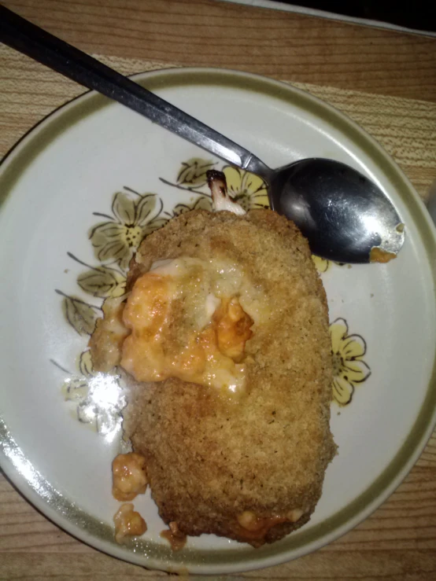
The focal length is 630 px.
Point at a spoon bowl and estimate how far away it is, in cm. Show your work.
Pixel: (336, 210)
Endpoints: (271, 172), (400, 248)
Apparent span = √((400 - 271)² + (248 - 172)²) = 150 px
True span ≈ 6.6 cm
Depth = focal length × true span / apparent span = 630 × 6.6 / 150 = 27.7 cm
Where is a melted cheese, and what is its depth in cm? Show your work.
Pixel: (191, 323)
Endpoints: (122, 351), (262, 295)
Apparent span = √((262 - 122)² + (351 - 295)²) = 151 px
True span ≈ 5.7 cm
Depth = focal length × true span / apparent span = 630 × 5.7 / 151 = 23.8 cm
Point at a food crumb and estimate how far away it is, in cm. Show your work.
Pixel: (128, 476)
Endpoints: (123, 501), (132, 452)
Apparent span = √((132 - 123)² + (501 - 452)²) = 50 px
True span ≈ 2.0 cm
Depth = focal length × true span / apparent span = 630 × 2.0 / 50 = 25.2 cm
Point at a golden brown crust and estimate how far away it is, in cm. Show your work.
Pixel: (275, 403)
Endpoints: (230, 535), (259, 210)
Apparent span = √((259 - 230)² + (535 - 210)²) = 326 px
True span ≈ 12.7 cm
Depth = focal length × true span / apparent span = 630 × 12.7 / 326 = 24.5 cm
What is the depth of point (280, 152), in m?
0.284
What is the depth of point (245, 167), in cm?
27.6
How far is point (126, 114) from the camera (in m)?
0.270
